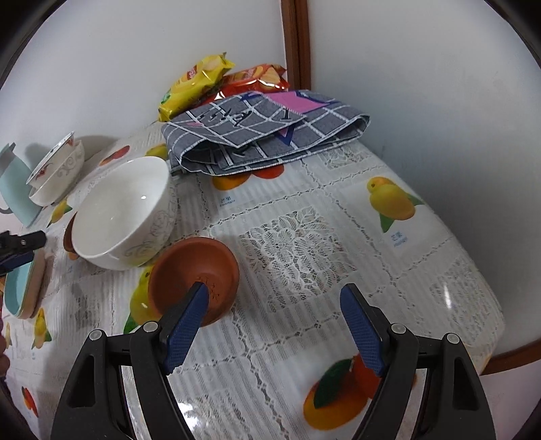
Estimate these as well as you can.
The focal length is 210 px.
Q: distance between the folded grey checked cloth at pixel (x=264, y=132) and the white bowl at pixel (x=123, y=212) (centimeters)? A rough figure will do. Number only. 19
Determine whether the fruit-print tablecloth at pixel (x=304, y=244) or the folded grey checked cloth at pixel (x=264, y=132) is closer to the camera. fruit-print tablecloth
Work out how far the spot at pixel (x=395, y=165) is from the camera's viewpoint. Answer in centimeters. A rough figure will do. Number only. 35
Tell me how far into the scene the white bowl at pixel (x=123, y=212) sits, measured from the camera. Answer in centimeters. A rough figure will do. Number only. 19
